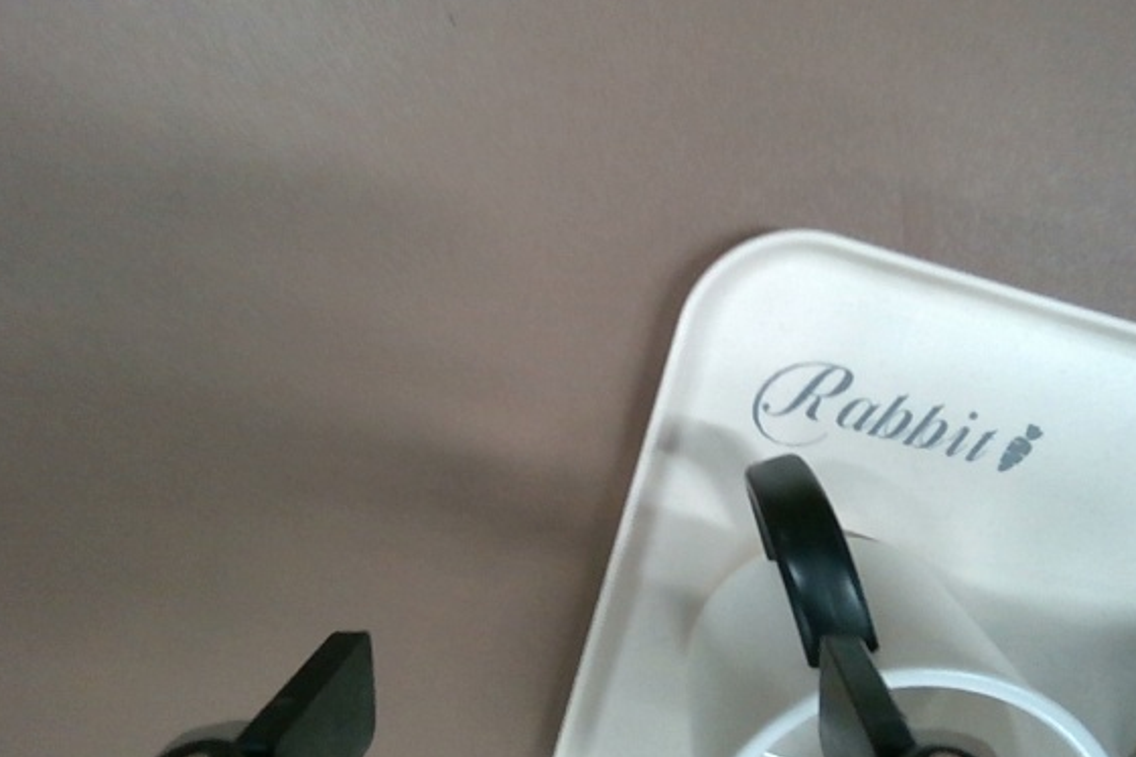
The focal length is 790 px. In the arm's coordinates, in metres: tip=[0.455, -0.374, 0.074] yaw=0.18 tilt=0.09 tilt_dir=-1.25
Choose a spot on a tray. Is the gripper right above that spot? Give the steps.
Tray: at (1082, 465)
Where the gripper would land: (608, 550)
Gap right in the picture ≈ 0.144 m
Gap up in the picture ≈ 0.021 m
Picture right, in the arm's axes = (cos(yaw), sin(yaw)) = (cos(0.18), sin(0.18)) = (0.984, 0.179)
Picture up, in the arm's axes = (-sin(yaw), cos(yaw)) = (-0.179, 0.984)
Move = gap right * picture right + gap up * picture up = 0.144 * (0.984, 0.179) + 0.021 * (-0.179, 0.984) = (0.138, 0.046) m
Goal = tip + move = (0.455, -0.374) + (0.138, 0.046) = (0.593, -0.328) m
Length of the move = sqrt(0.138^2 + 0.046^2) = 0.145 m
Lined up (within 0.02 m)? 0.145 >= 0.02, so no
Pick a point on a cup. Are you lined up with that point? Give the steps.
Cup: at (952, 648)
Where the gripper would land: (608, 550)
Gap right in the picture ≈ 0.077 m
Gap up in the picture ≈ 0.001 m
Picture right, in the arm's axes = (cos(yaw), sin(yaw)) = (cos(0.18), sin(0.18)) = (0.984, 0.179)
Picture up, in the arm's axes = (-sin(yaw), cos(yaw)) = (-0.179, 0.984)
Move = gap right * picture right + gap up * picture up = 0.077 * (0.984, 0.179) + 0.001 * (-0.179, 0.984) = (0.076, 0.015) m
Goal = tip + move = (0.455, -0.374) + (0.076, 0.015) = (0.531, -0.359) m
Length of the move = sqrt(0.076^2 + 0.015^2) = 0.077 m
Lined up (within 0.02 m)? 0.077 >= 0.02, so no
